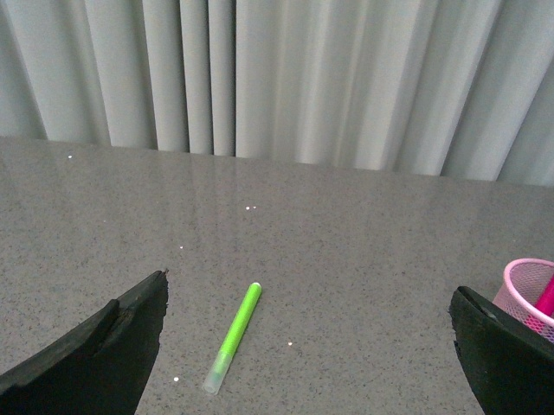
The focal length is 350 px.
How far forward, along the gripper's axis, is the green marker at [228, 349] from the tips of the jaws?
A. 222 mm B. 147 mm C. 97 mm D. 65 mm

B

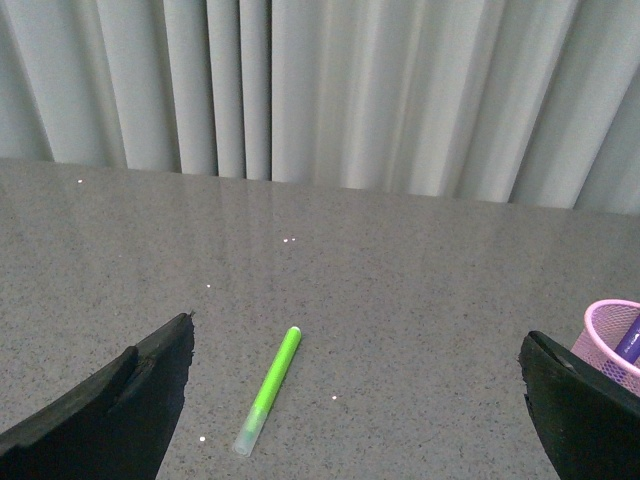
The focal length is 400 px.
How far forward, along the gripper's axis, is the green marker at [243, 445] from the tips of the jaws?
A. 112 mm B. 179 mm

A

